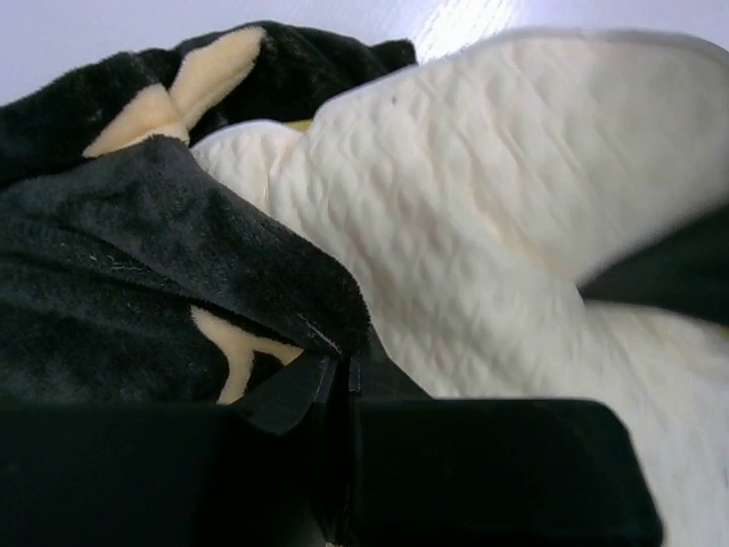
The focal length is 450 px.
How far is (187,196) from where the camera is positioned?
0.158 meters

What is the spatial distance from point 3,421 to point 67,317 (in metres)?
0.152

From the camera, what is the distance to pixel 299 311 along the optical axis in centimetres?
14.1

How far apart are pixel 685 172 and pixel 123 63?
0.201m

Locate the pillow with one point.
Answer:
(478,217)

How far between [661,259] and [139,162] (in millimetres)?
188

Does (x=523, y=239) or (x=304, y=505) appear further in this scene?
(x=523, y=239)

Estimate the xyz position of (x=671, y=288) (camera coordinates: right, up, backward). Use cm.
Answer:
(10.5, -0.3, -15.2)

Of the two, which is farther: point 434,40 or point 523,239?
point 434,40

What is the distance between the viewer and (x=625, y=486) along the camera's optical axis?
0.103 ft

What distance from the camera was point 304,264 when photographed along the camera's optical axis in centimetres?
14.5

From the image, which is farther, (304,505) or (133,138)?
(133,138)

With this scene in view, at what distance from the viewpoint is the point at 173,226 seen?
15.5cm

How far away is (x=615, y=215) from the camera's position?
0.154 metres

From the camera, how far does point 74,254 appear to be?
0.520 feet

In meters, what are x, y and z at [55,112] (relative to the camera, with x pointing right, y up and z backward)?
(-0.119, 0.064, -0.167)

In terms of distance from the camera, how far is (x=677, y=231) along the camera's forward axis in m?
0.145

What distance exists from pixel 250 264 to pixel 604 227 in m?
0.124
